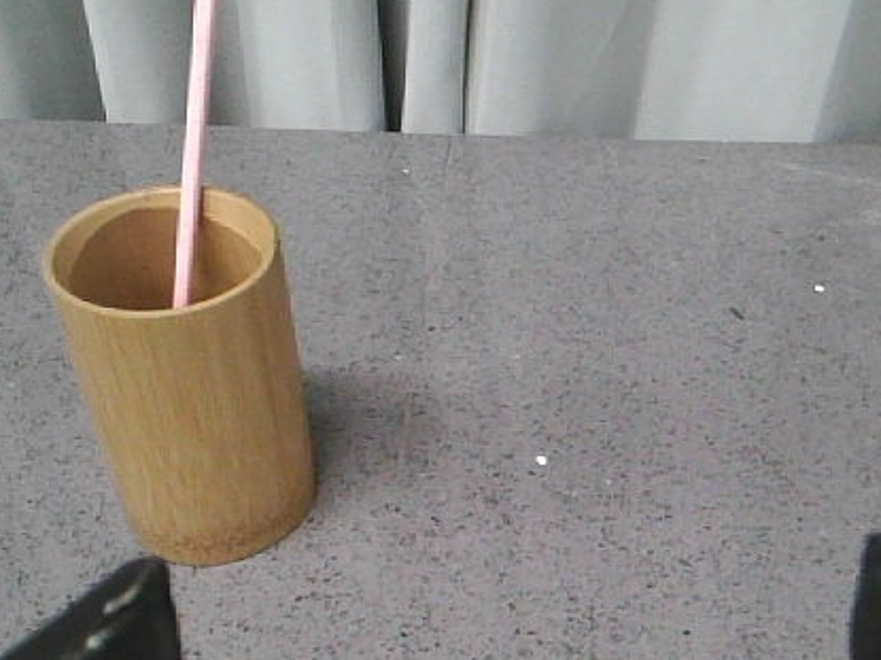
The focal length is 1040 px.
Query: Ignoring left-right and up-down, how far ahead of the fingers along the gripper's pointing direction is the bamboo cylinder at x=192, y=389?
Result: 0.228 meters
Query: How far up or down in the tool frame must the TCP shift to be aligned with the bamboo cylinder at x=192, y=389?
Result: 0.070 meters down
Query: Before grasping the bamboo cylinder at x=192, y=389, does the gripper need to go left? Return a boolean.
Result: true
